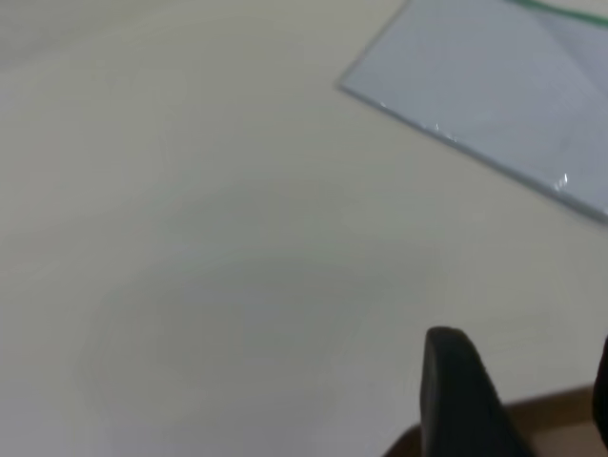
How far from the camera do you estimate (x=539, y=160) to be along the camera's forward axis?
1.904ft

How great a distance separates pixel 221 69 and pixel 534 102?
0.336 metres

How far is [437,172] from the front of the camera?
1.903 ft

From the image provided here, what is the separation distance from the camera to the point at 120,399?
47.6 cm

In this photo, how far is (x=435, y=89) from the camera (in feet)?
2.055

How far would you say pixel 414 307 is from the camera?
0.512 m

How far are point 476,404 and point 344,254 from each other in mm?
445

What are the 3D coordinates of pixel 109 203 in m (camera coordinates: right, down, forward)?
(-0.187, -0.024, 0.565)

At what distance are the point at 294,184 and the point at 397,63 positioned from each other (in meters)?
0.191

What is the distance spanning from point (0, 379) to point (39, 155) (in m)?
0.226

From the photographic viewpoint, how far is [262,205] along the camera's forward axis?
56.3 centimetres

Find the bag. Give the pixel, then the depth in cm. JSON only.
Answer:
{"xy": [504, 85], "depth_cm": 62.7}

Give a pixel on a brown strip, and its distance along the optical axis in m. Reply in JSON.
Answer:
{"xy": [561, 419], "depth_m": 0.467}

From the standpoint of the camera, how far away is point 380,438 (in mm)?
460

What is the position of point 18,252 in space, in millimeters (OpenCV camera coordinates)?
(-260, 22, 541)

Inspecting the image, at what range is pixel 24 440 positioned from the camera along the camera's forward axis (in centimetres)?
46.1
